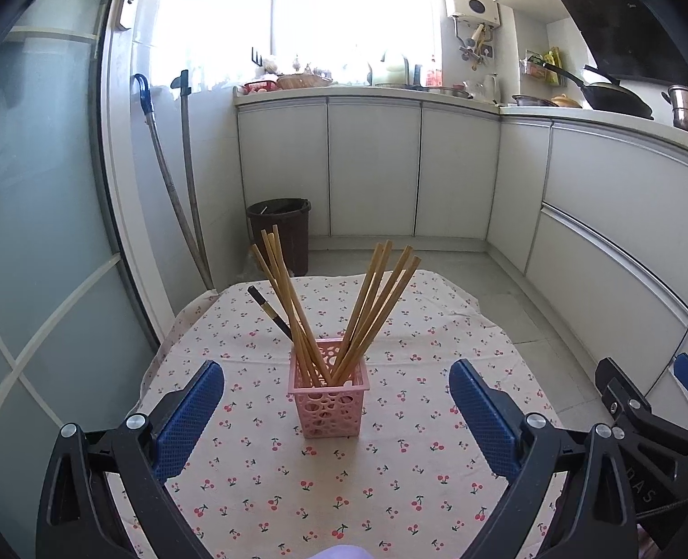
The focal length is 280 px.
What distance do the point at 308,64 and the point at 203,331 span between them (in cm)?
167.1

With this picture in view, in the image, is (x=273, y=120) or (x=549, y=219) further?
(x=273, y=120)

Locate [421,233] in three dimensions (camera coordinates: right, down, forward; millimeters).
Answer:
(375, -224, 1307)

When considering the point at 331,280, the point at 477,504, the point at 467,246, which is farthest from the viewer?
the point at 467,246

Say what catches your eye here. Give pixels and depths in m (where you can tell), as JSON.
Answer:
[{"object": "pink perforated holder", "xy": [328, 400], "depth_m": 0.256}, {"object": "cherry-print cloth", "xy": [383, 479], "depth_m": 0.245}, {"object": "dark bin", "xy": [281, 232]}]

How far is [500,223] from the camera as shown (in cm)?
116.2

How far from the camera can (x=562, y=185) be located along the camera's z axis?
69.2 centimetres

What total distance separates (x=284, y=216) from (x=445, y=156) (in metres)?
0.760

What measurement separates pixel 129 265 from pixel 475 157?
133.0 centimetres

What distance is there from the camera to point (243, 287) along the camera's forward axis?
1.976 feet

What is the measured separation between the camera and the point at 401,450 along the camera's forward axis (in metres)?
0.276

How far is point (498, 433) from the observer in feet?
0.217

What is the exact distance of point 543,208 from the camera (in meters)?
0.825

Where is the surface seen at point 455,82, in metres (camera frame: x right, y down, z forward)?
(0.705, -1.246, 1.327)

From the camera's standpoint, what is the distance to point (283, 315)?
19.56 inches

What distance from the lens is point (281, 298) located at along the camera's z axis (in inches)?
11.24

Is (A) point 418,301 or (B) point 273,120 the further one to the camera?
(B) point 273,120

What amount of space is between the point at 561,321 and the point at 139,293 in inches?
46.83
